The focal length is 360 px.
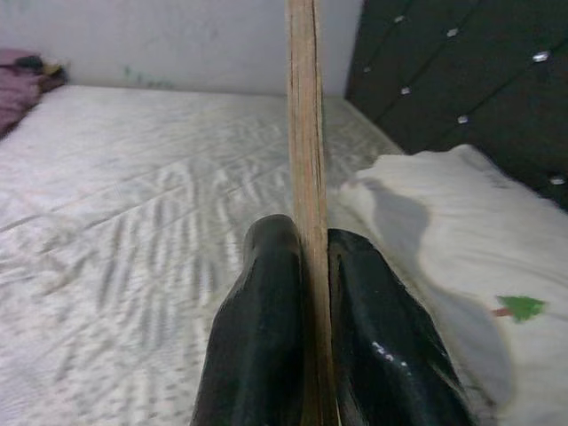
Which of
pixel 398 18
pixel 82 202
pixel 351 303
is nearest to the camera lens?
pixel 351 303

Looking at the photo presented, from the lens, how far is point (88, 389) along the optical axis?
435 mm

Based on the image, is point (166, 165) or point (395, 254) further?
point (166, 165)

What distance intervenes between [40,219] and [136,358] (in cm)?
37.8

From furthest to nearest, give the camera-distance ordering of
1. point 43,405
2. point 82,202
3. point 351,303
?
point 82,202 → point 43,405 → point 351,303

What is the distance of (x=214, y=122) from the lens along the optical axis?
1.156 meters

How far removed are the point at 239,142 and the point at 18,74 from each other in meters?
0.726

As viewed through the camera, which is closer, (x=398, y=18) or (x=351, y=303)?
(x=351, y=303)

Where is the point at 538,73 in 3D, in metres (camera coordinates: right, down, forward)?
(0.500, -0.276, 0.718)

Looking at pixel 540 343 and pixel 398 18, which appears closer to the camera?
pixel 540 343

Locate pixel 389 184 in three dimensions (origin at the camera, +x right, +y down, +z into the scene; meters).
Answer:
(0.204, -0.055, 0.722)

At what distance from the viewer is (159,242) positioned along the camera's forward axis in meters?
0.664

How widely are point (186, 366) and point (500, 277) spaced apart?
44.3 centimetres

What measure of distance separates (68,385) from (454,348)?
0.523m

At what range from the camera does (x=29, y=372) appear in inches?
17.46

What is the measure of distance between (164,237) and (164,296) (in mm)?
148

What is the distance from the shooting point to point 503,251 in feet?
1.712

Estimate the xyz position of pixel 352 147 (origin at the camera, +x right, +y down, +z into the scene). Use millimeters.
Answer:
(206, -200, 1131)

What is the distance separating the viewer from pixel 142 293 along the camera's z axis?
0.562 m

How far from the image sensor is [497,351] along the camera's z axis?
0.461 m

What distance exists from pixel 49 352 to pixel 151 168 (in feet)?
1.647

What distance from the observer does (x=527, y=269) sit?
0.493 metres

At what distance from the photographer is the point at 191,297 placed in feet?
1.860
